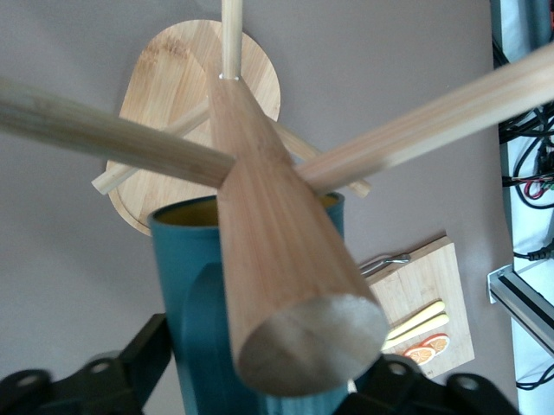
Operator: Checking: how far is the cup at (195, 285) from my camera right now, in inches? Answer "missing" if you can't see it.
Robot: 4 inches
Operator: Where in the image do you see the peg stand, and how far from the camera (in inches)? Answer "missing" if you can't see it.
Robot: (277, 251), 2 inches
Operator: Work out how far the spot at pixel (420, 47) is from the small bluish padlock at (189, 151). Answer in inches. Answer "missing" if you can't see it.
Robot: missing
